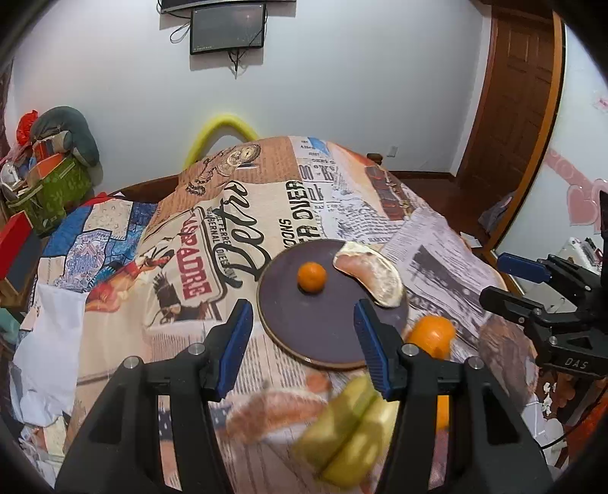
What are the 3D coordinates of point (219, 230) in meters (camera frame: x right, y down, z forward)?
(-0.144, -0.024, 0.378)

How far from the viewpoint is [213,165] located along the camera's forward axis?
0.583 metres

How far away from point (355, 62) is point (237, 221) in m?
1.379

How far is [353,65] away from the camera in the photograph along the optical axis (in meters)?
1.128

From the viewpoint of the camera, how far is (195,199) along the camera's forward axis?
0.512 metres

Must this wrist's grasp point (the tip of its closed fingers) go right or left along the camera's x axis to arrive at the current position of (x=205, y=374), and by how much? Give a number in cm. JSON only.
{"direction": "left", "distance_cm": 3.4}

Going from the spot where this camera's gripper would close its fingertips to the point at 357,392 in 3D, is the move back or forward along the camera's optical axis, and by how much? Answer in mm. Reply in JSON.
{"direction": "forward", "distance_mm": 49}

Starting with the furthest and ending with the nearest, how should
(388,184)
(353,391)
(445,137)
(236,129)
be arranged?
(445,137) → (236,129) → (388,184) → (353,391)

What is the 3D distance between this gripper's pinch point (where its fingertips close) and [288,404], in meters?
0.126

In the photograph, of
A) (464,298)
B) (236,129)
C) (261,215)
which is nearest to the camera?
(464,298)

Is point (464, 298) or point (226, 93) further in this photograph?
point (226, 93)

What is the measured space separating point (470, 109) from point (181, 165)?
244.3 centimetres

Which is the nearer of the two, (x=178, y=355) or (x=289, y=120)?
(x=178, y=355)

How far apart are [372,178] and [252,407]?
582 millimetres

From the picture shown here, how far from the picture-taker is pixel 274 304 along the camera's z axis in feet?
0.900

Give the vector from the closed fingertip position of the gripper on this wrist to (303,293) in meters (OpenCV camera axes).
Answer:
(-0.002, 0.028, 0.167)

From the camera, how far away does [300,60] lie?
1.046 metres

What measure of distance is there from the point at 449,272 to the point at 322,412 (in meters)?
0.324

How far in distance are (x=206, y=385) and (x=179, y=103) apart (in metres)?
1.441

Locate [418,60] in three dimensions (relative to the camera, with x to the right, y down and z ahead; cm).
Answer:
(82.3, -133.3, 114.8)

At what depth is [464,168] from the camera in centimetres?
179.1

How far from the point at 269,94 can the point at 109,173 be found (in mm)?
1157

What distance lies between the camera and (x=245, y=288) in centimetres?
29.3

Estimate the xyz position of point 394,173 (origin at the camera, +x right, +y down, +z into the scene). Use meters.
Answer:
(0.756, -0.610, 1.820)

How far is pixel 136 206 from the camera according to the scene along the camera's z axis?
2.305 ft

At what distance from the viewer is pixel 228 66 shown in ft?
3.152

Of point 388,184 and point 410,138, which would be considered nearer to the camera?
point 388,184
